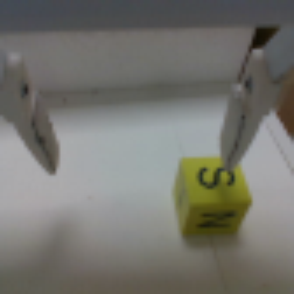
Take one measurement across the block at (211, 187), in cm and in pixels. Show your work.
Physical span ≈ 4.1 cm
Edges: (211, 159), (211, 232)
Span in pixels = 232 - 159 = 73 px
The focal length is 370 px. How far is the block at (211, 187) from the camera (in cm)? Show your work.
Depth = focal length * physical span / span in pixels = 370 * 4.1 / 73 = 20.8 cm
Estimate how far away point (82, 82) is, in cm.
27.5
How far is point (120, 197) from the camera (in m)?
0.23
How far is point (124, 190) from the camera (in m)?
0.23
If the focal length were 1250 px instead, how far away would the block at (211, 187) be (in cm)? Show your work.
Depth = focal length * physical span / span in pixels = 1250 * 4.1 / 73 = 70.2 cm
